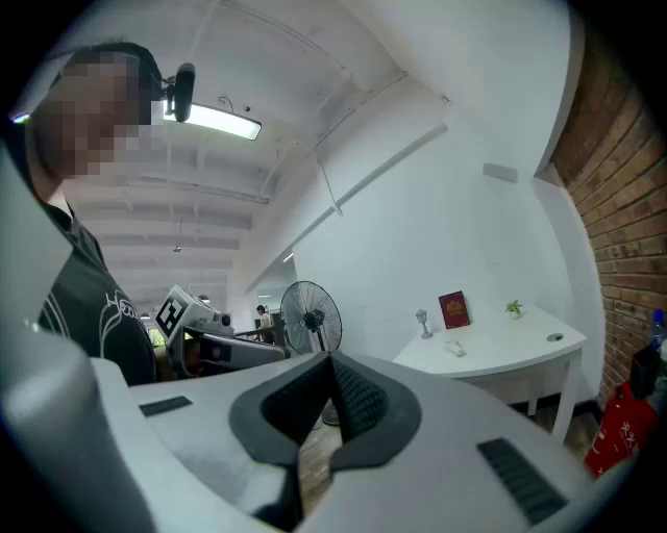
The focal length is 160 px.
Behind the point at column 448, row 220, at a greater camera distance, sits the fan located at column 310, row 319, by 1.6 ft.
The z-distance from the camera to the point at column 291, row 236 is 6.8 ft.
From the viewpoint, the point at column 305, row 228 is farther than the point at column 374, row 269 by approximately 1.8 ft.
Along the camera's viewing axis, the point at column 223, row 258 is 13.3 ft out.
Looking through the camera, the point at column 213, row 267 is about 12.6 ft away.
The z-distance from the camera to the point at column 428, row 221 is 3.2 ft.
